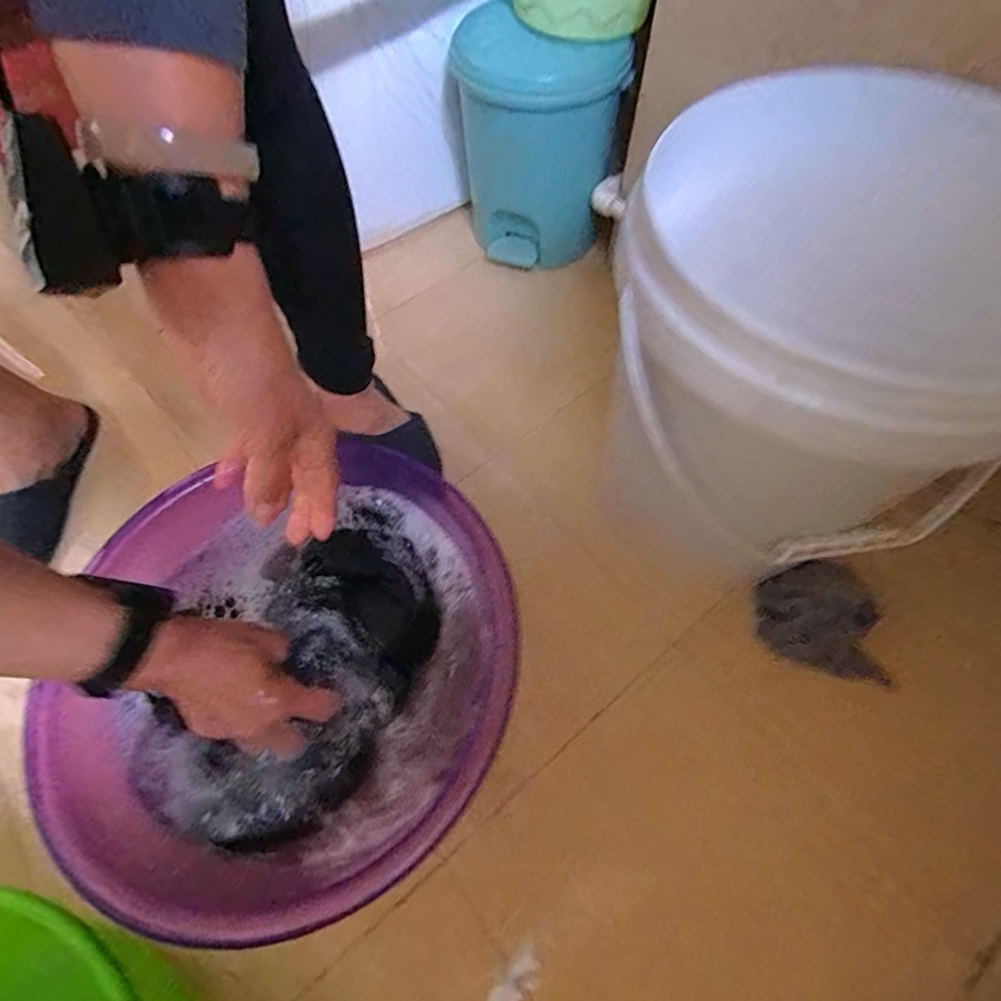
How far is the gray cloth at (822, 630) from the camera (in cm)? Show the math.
Opposite edges: (752, 614), (880, 614)
Physical size ~ 12.8 cm
Apparent size = 880 - 752 = 128 px
Focal length ~ 520 px
Depth = focal length * physical size / apparent size = 520 * 12.8 / 128 = 52.0 cm
